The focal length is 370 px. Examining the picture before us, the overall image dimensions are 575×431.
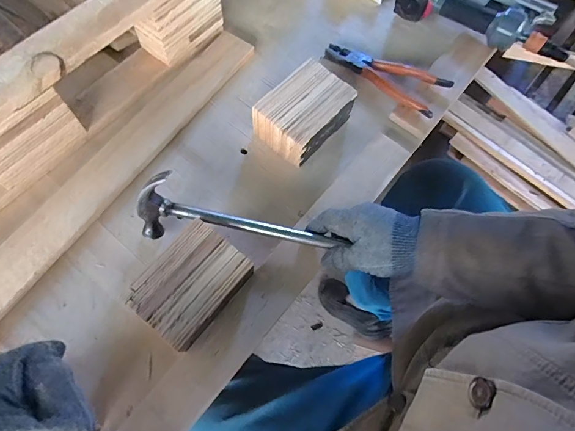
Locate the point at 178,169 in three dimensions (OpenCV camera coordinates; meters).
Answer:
(-0.150, -0.063, 0.511)

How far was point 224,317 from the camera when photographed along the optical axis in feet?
1.42

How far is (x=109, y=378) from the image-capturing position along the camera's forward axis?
41.3cm

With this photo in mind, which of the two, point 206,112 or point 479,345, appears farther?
point 206,112

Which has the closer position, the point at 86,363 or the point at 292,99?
the point at 86,363

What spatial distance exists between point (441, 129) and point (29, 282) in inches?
44.20

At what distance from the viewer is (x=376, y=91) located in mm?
568

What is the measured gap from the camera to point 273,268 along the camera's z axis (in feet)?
1.49

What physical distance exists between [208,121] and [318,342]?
0.69 m

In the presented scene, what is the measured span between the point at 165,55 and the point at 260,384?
48.7 centimetres

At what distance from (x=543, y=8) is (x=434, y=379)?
653 mm

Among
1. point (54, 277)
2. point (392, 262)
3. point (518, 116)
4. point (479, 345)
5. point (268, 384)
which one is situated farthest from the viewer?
point (518, 116)

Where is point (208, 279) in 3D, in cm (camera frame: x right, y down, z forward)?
(-8.5, 6.9, 39.8)

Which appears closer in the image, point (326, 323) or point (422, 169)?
point (422, 169)

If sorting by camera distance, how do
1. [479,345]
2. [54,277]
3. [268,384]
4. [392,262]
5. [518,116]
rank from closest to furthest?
[479,345]
[392,262]
[54,277]
[268,384]
[518,116]

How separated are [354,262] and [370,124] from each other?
236 mm

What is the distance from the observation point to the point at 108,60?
1.823 feet

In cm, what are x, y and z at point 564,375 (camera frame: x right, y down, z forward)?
(18.5, 10.7, 25.0)

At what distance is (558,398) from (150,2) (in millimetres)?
571

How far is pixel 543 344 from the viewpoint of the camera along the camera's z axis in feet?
0.92

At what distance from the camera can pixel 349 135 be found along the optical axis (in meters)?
0.55

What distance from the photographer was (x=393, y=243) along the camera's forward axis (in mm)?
391

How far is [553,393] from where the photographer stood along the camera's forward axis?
0.25 m
